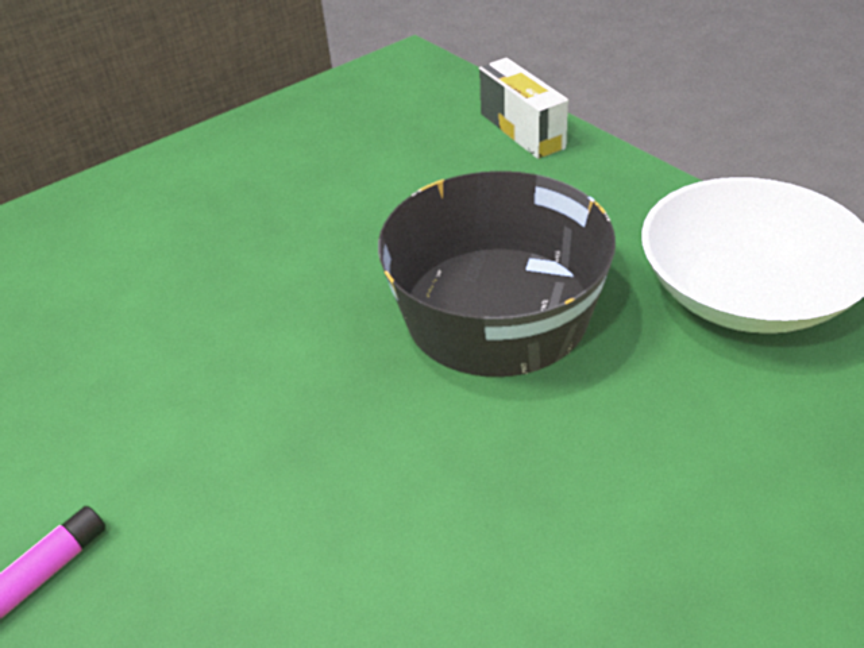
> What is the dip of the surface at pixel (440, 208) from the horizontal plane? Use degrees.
79°.
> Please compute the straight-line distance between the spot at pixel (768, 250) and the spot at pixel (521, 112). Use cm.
19.9 centimetres.
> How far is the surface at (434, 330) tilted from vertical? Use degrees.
11°.
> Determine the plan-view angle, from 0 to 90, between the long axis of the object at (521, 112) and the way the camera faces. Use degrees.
26°.
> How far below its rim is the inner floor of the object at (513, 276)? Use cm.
5.1 centimetres.
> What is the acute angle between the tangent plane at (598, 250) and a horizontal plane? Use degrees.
79°.
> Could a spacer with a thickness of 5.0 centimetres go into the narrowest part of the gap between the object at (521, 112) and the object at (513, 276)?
Yep.
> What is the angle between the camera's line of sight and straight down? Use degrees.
46°.
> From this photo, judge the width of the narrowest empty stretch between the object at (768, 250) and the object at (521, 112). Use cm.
12.3 centimetres.
